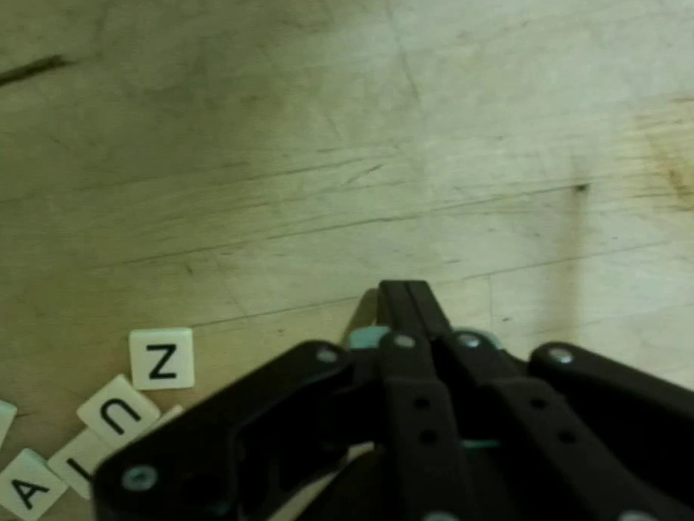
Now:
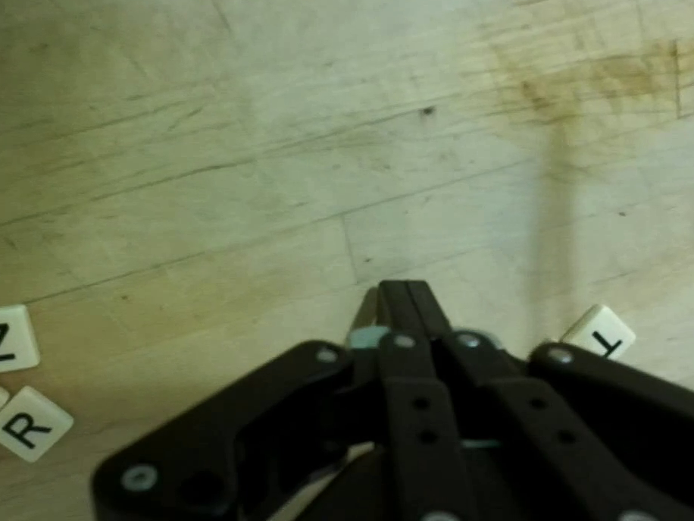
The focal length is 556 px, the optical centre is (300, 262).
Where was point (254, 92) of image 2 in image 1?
[429, 156]
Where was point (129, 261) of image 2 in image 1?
[291, 297]
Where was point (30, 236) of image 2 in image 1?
[208, 266]
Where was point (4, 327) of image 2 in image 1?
[172, 347]
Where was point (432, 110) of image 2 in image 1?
[586, 187]
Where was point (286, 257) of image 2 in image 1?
hidden
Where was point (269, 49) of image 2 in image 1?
[449, 120]
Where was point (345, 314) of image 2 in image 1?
hidden
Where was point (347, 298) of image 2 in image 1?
hidden
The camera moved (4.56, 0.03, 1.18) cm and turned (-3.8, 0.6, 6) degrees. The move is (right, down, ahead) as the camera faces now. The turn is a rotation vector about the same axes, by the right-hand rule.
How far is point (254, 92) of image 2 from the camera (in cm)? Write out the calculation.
In image 1: (429, 156)
Lens distortion: small
Without the rotation = (429, 156) rotated by (3.8, -0.6, -6) degrees = (411, 105)
Parallax in x = 411 − 254 = 157 px
Pixels from centre = 411 − 300 = 111 px
Depth = (focal length × move right − pixels from centre × move ahead) / parallax = (556 × 4.56 − 111 × 1.18) / 157 = (2535.36 − 130.98) / 157 = 2404.38 / 157 = 15.3 cm
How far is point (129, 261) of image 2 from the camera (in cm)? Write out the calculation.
In image 1: (291, 297)
Lens distortion: small
Without the rotation = (291, 297) rotated by (3.8, -0.6, -6) degrees = (287, 261)
Parallax in x = 287 − 129 = 158 px
Pixels from centre = 287 − 300 = -13 px
Depth = (focal length × move right − pixels from centre × move ahead) / parallax = (556 × 4.56 − (-13) × 1.18) / 158 = (2535.36 − (-15.34)) / 158 = 2550.7 / 158 = 16.1 cm
